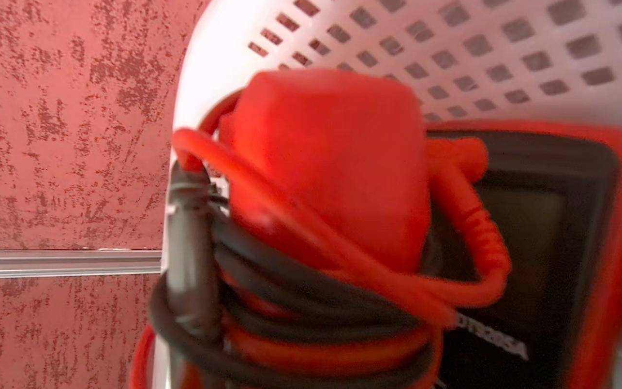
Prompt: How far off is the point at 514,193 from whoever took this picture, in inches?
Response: Maybe 3.8 in.

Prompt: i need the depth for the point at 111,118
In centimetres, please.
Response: 30.7 cm, roughly.

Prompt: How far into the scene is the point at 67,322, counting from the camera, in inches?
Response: Estimated at 20.7 in.

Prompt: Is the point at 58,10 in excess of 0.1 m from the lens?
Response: Yes

